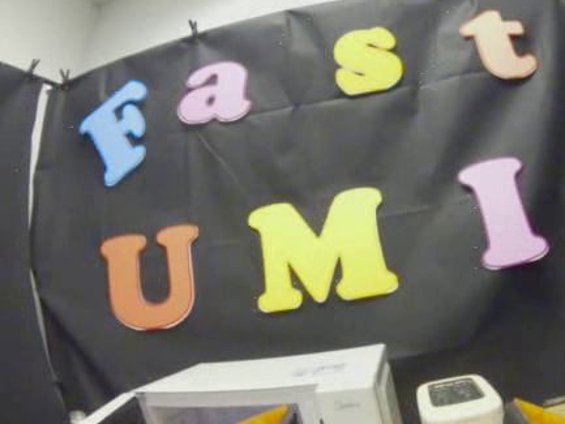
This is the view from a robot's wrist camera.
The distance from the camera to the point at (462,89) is 39.8 in.
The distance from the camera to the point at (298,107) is 46.0 in.
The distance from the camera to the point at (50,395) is 38.0 in.
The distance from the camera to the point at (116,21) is 74.9 in.
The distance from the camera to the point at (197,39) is 51.9 in.
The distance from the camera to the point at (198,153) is 47.3 in.
